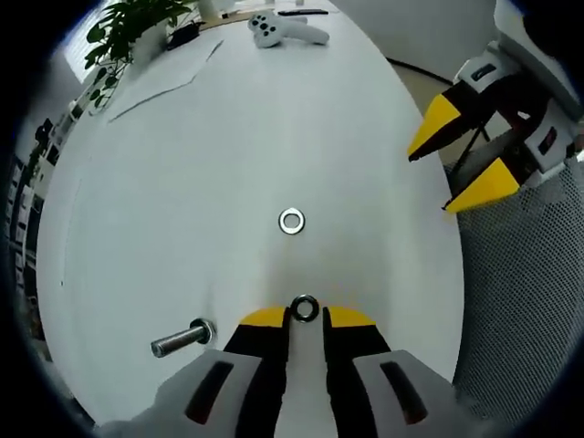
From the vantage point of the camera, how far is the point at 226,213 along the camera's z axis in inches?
5.81

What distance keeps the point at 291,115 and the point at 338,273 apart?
157 mm

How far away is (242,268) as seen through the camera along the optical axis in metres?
0.136

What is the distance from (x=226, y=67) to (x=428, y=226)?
1.156 feet

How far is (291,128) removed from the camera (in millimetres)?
172

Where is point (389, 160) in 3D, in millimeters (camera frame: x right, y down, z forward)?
(81, -58, 161)

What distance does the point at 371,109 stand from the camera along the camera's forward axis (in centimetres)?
18.1

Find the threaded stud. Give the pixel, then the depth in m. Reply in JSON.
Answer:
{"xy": [182, 338], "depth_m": 0.086}

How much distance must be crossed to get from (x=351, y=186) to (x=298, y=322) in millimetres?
114

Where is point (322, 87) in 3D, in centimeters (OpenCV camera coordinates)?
(2.5, -16.4, 19.2)

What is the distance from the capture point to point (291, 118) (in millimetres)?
176

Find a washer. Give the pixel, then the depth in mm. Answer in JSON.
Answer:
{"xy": [304, 308], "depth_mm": 127}

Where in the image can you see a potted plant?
(119, 27)

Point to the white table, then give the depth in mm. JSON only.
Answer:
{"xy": [182, 182], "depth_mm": 157}

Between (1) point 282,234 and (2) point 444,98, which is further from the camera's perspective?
(1) point 282,234

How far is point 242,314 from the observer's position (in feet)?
0.414

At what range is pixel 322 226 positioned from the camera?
0.473 ft

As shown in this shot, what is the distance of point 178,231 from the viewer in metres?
0.144

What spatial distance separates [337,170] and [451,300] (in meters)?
0.158

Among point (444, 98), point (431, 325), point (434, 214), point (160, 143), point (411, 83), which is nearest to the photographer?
point (444, 98)

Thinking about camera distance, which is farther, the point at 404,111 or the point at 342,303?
the point at 404,111
